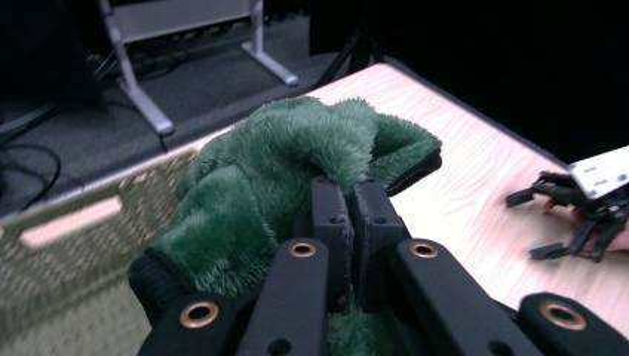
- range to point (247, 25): 221 cm
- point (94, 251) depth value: 34 cm
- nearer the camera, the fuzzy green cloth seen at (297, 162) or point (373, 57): the fuzzy green cloth seen at (297, 162)
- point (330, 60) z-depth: 203 cm
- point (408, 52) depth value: 165 cm
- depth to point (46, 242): 30 cm
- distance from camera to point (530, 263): 44 cm
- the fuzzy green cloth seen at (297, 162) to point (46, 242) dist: 32 cm
